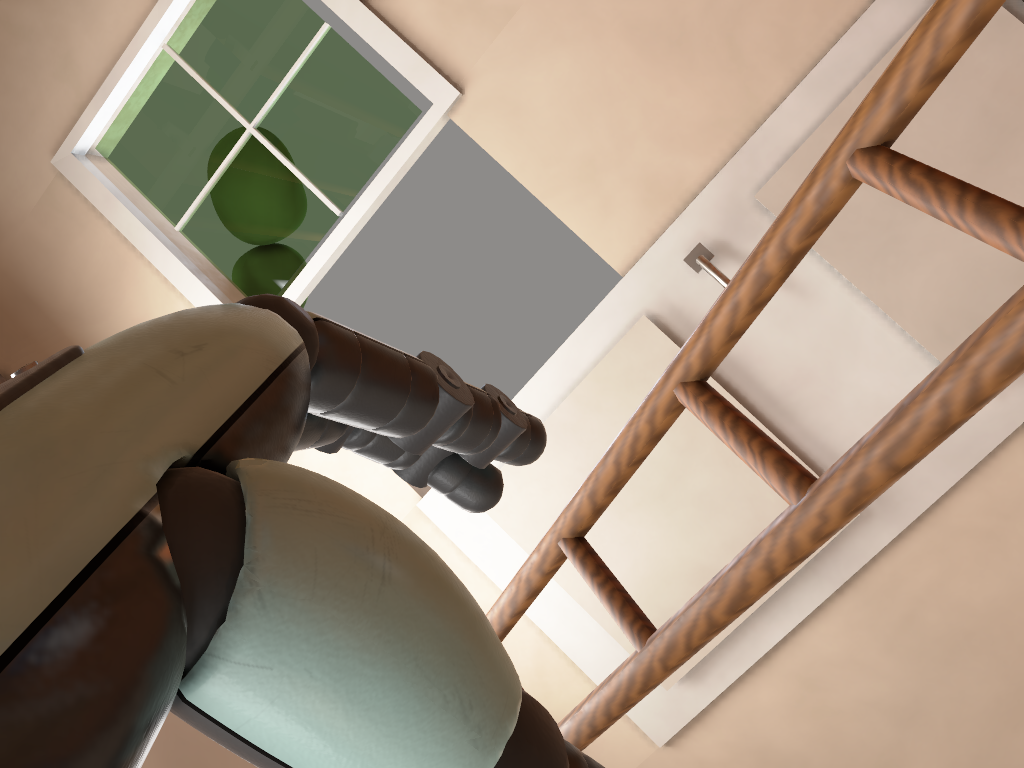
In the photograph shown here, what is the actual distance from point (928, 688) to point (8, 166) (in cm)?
310.6

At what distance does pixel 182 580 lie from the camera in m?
0.072

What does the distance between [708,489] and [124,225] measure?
190.6 cm

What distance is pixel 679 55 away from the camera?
227.5 cm

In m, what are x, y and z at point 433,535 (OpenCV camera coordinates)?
(-0.229, 0.442, 2.582)

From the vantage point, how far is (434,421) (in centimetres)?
15.1

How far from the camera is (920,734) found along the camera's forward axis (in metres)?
2.298

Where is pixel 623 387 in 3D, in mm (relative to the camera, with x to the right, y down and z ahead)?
(295, 9, 2339)

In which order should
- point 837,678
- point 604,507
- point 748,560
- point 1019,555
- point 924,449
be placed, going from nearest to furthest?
point 924,449 → point 748,560 → point 604,507 → point 1019,555 → point 837,678

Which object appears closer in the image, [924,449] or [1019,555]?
[924,449]

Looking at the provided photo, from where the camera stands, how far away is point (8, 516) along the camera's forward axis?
6.3 cm

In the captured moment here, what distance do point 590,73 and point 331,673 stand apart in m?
2.423

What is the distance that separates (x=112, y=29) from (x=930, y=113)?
231.5 cm

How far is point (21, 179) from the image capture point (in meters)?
2.810

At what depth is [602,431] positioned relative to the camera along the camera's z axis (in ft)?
7.758

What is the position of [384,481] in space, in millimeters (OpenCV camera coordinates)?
(-375, 287, 2603)

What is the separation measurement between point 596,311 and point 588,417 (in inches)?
11.24

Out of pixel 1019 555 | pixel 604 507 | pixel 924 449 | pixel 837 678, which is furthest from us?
pixel 837 678

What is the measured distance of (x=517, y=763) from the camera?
8.7 cm

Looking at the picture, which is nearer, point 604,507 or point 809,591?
point 604,507

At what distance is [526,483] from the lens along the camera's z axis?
7.980 ft

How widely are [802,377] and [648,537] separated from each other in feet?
1.900

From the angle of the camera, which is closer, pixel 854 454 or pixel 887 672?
pixel 854 454
